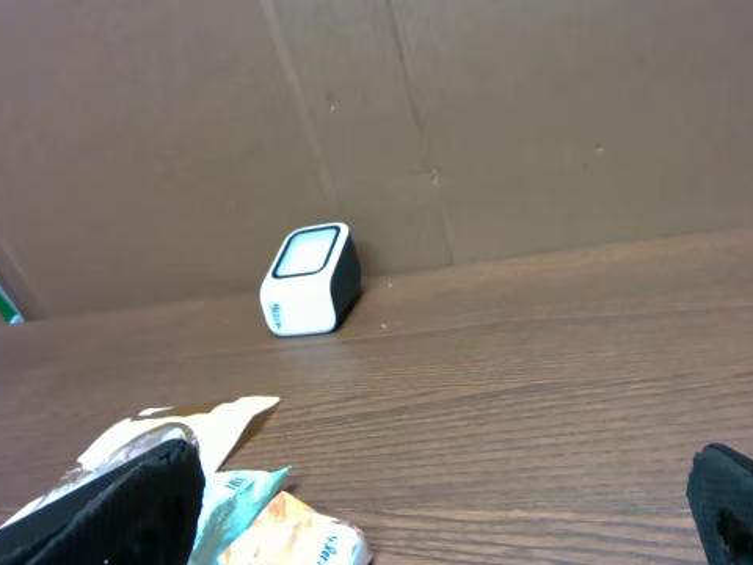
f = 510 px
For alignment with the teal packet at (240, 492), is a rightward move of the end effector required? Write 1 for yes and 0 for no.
0

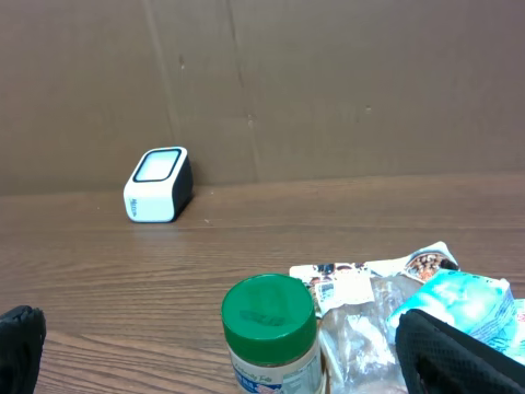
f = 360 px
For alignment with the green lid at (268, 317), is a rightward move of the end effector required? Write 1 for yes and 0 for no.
1

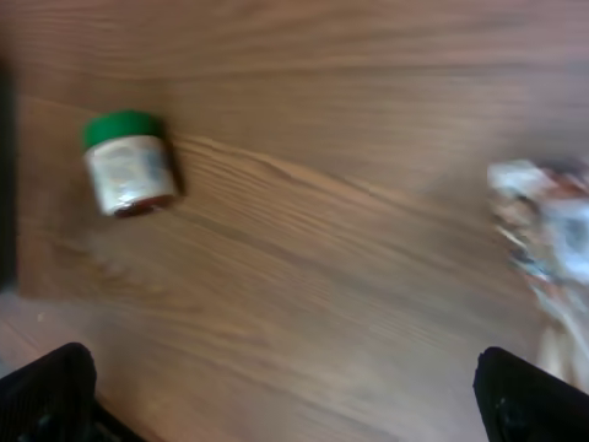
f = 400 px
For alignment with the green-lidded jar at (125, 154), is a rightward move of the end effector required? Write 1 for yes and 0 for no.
0

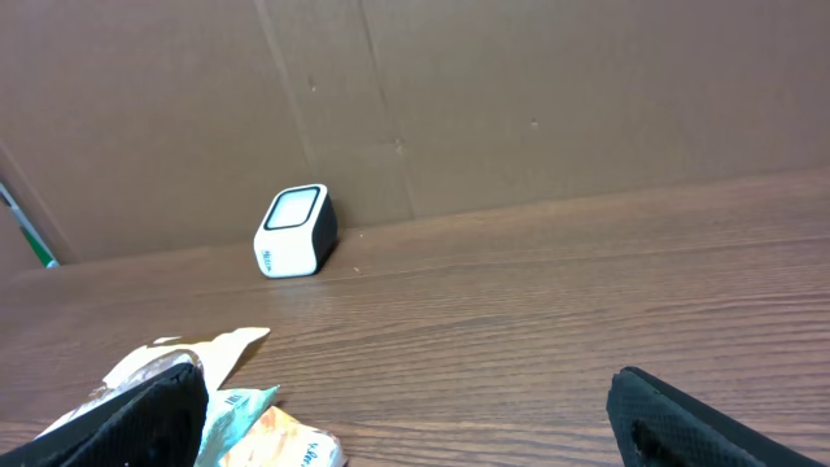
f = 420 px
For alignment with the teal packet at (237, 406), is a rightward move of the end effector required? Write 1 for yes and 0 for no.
0

